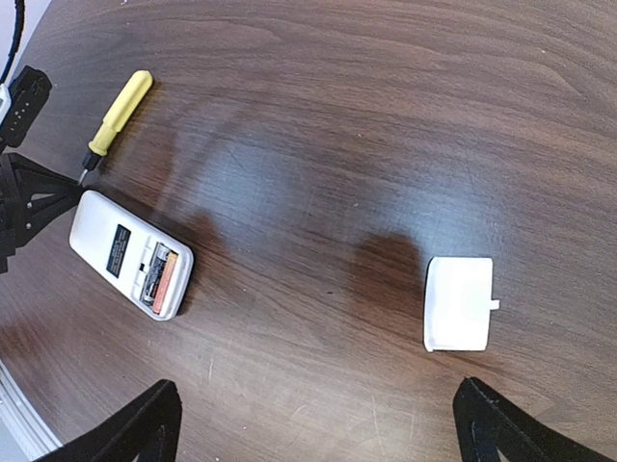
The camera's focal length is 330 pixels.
Is the yellow handle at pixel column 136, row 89 sitting left or right of the fingertips? -> left
Does the TCP fall short of the yellow handle after 400 millimeters along its heading? -> no
Estimate the left/right move needed to align the gripper with the small white cover at pixel column 459, row 303. In millimetres, please. -> right 73 millimeters
